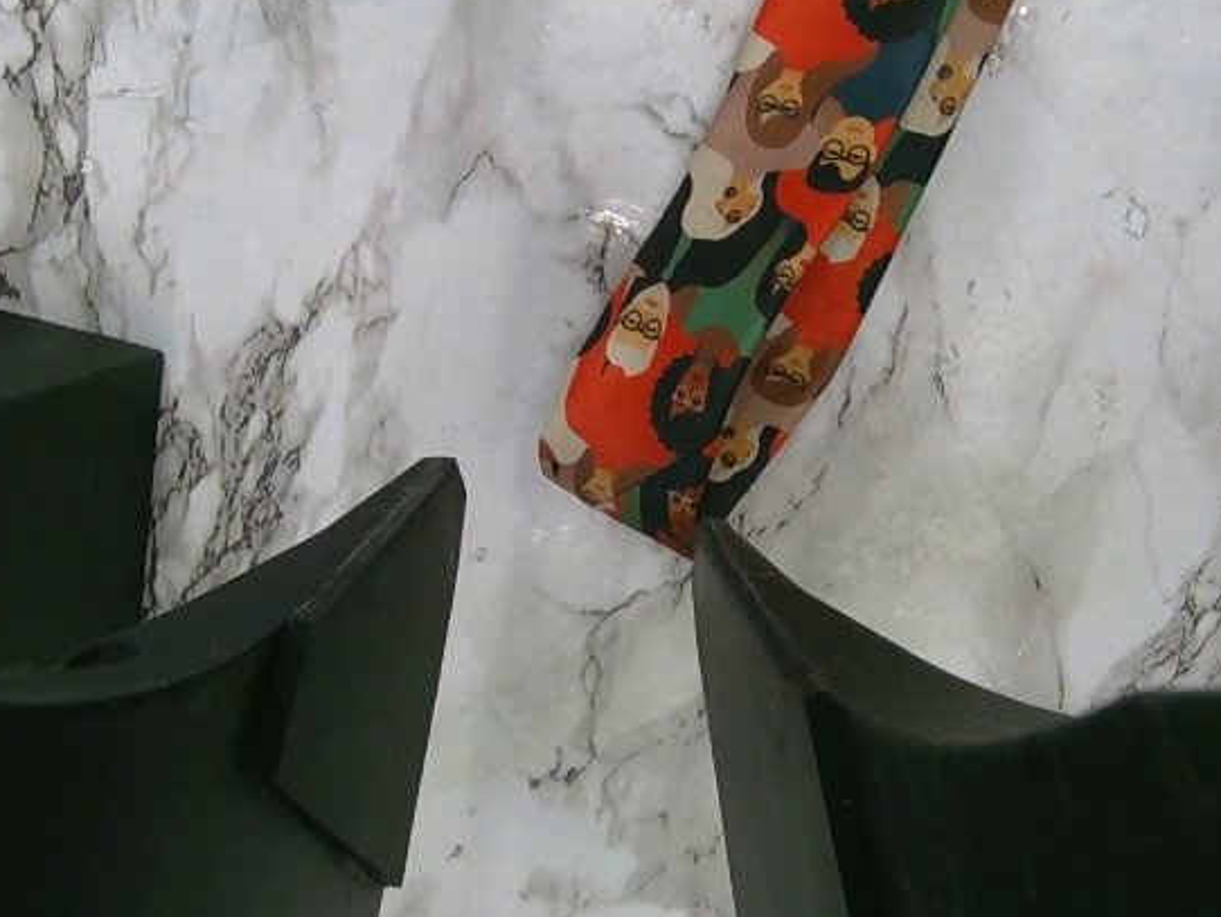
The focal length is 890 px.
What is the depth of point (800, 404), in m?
0.18
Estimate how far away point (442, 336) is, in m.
0.20
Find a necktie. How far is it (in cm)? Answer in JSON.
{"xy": [728, 325], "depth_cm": 15.8}
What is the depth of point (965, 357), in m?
0.19
